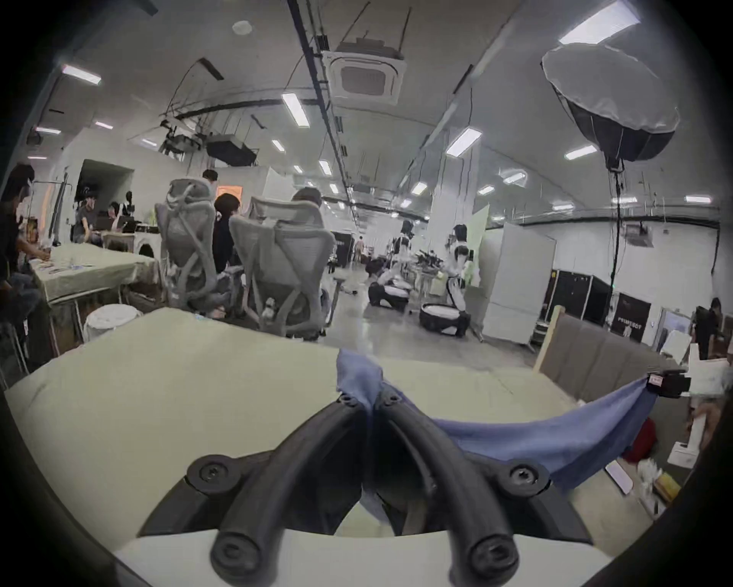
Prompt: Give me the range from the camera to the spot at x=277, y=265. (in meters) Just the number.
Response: 0.90

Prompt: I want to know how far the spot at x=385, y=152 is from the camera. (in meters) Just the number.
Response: 5.98

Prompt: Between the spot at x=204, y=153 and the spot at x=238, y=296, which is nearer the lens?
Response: spot at x=238, y=296

